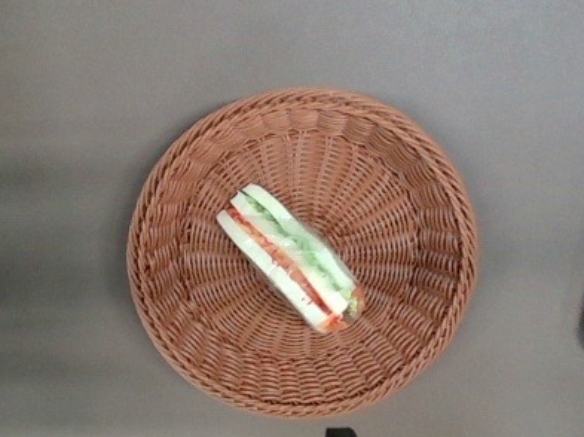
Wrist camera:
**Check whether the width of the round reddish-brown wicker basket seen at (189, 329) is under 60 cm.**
Yes

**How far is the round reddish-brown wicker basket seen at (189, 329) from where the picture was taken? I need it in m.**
The camera is 0.538 m from the round reddish-brown wicker basket seen at (189, 329).

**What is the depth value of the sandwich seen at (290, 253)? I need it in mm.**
Its depth is about 453 mm.

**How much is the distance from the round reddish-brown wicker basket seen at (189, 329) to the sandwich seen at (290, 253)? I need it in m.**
The distance is about 0.140 m.

